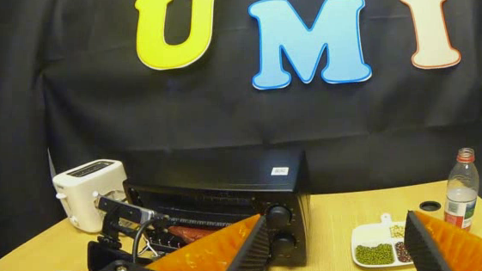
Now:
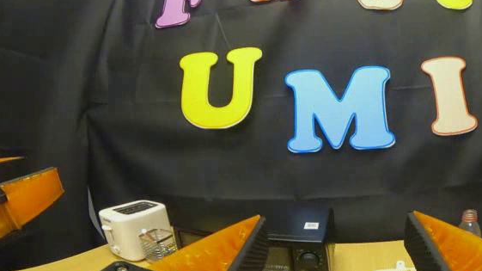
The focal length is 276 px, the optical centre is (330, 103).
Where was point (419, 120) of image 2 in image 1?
[397, 51]
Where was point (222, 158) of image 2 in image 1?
[181, 103]
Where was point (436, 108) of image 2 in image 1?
[415, 40]
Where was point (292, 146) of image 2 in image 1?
[257, 82]
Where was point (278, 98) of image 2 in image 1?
[241, 30]
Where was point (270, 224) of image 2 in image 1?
[236, 176]
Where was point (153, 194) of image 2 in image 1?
[109, 150]
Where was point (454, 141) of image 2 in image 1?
[436, 76]
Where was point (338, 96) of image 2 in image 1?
[308, 26]
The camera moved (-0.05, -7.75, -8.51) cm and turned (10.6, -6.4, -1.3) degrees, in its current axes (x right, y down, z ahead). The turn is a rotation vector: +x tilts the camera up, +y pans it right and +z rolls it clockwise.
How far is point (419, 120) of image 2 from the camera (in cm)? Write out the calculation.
In image 1: (397, 51)
Lens distortion: too large to triangulate
Depth by eye: about 84.4 cm
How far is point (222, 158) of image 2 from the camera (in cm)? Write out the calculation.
In image 1: (181, 103)
Lens distortion: too large to triangulate
Depth by eye: about 85.3 cm
